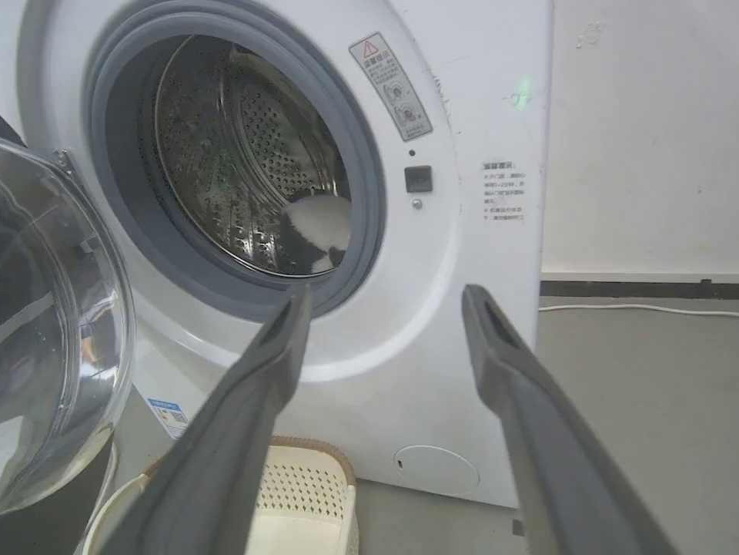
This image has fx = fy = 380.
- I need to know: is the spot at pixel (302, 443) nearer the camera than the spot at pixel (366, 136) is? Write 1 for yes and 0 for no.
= 0
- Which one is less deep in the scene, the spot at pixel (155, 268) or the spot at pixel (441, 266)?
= spot at pixel (441, 266)
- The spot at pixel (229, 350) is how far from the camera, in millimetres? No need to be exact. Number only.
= 518
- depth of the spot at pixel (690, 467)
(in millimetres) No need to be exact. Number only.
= 524
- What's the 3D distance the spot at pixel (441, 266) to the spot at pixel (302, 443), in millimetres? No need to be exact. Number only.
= 320
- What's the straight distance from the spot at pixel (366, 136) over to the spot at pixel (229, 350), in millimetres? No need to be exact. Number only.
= 355
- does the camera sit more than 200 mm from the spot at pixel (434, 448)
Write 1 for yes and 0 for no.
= 1
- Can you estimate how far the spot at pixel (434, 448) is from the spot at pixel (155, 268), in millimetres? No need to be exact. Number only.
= 425
